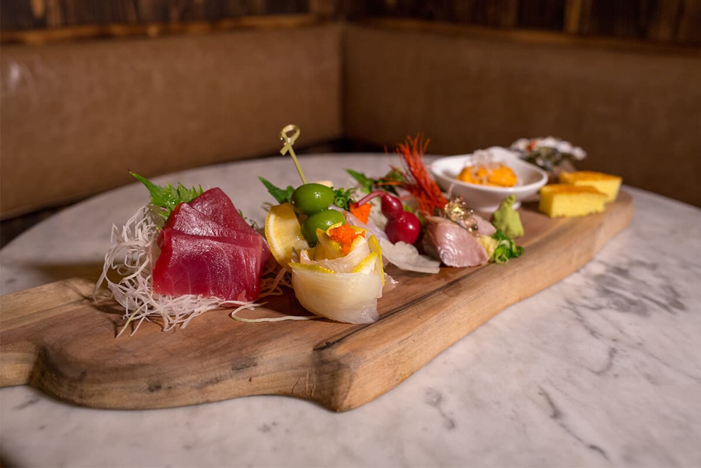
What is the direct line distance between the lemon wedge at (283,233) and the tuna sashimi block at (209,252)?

0.054 meters

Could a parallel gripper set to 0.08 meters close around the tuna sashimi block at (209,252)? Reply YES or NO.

YES

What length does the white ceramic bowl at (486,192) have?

0.084 meters

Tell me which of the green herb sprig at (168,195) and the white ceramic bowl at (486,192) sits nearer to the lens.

The green herb sprig

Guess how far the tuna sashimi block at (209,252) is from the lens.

0.547 meters

